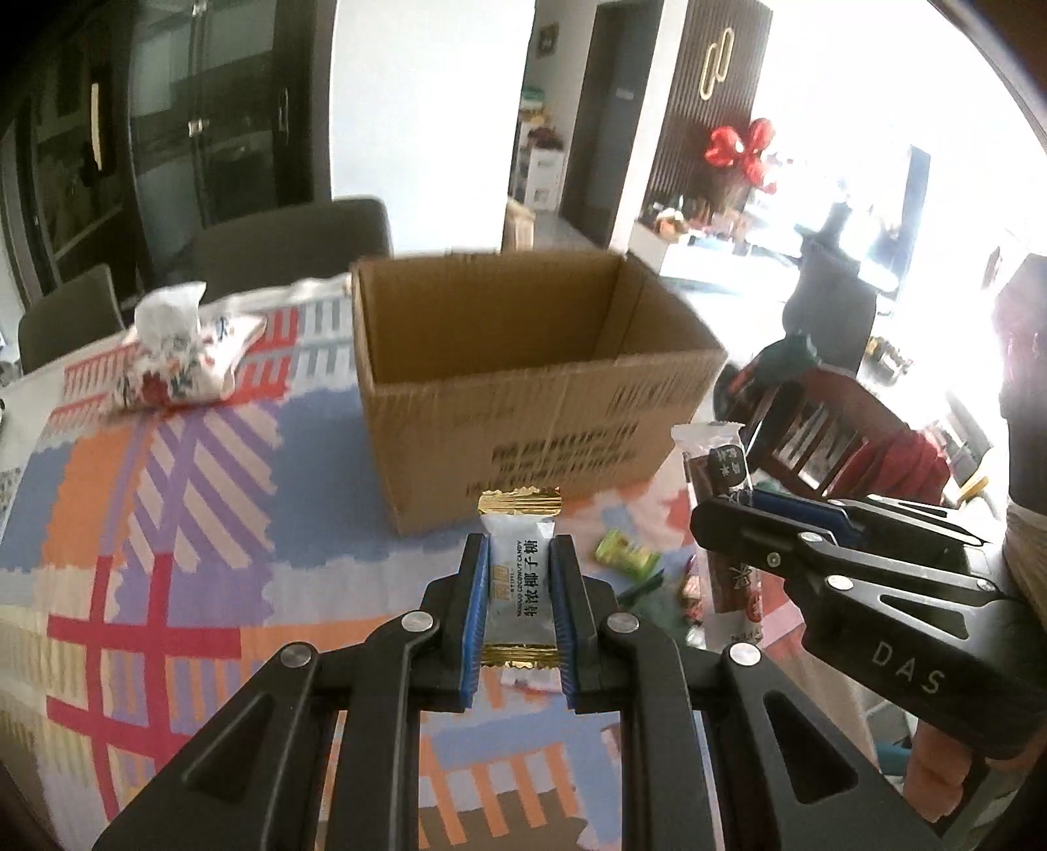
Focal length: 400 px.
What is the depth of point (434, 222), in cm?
120.0
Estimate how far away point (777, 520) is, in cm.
10.7
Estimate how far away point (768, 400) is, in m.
0.499
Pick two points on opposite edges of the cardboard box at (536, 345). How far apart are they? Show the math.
Real size ≈ 19.8 cm
Edge pixels: (516, 253), (569, 498)
Size in pixels = √((569 − 516)² + (498 − 253)²) = 251 px
